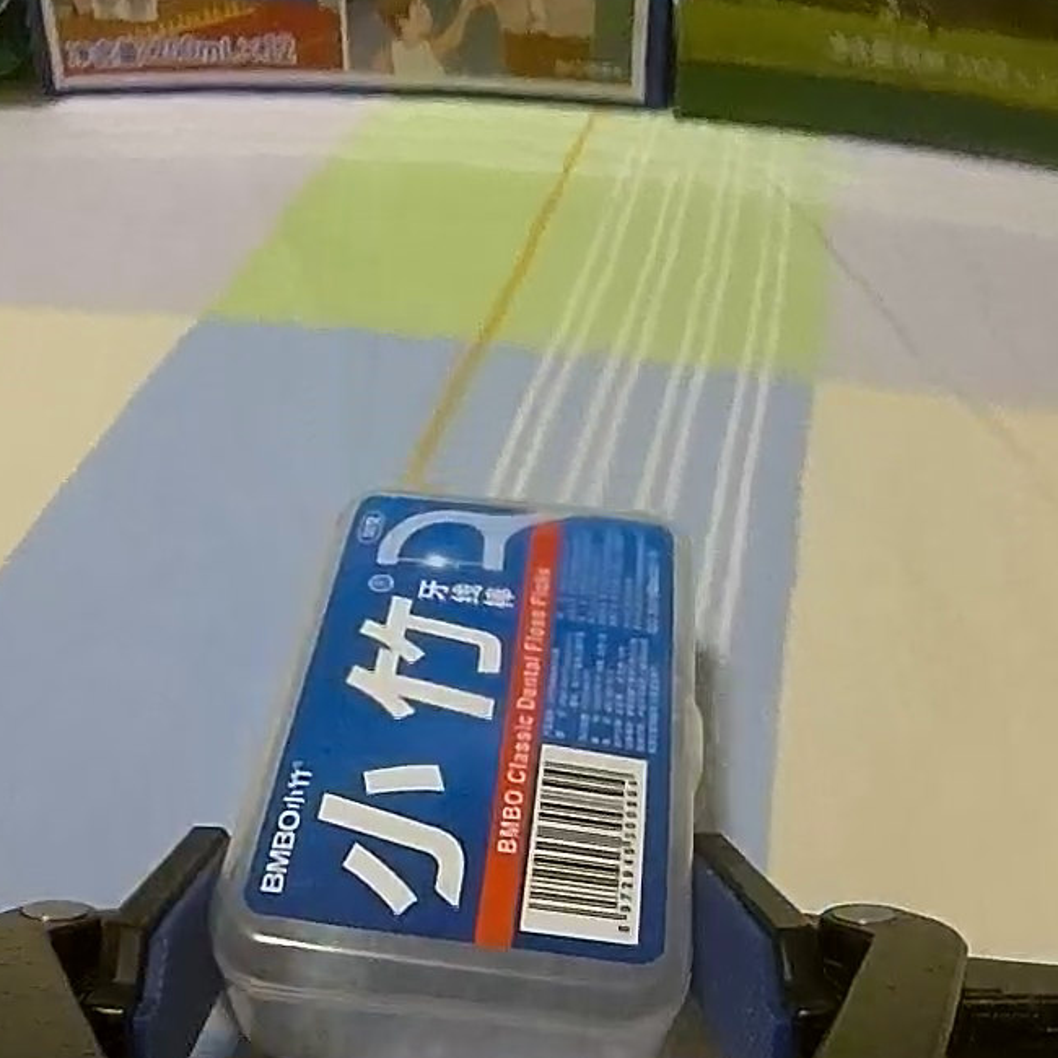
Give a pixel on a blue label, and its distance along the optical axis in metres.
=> x=484, y=744, 0.133 m
